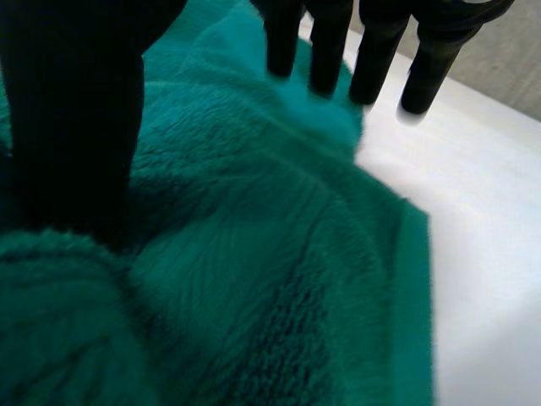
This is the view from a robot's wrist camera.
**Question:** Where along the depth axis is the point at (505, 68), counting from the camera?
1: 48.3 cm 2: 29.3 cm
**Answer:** 1: 48.3 cm

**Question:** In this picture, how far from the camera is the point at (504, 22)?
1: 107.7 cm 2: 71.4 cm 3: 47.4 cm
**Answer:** 3: 47.4 cm

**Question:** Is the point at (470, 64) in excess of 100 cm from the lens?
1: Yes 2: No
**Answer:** 2: No

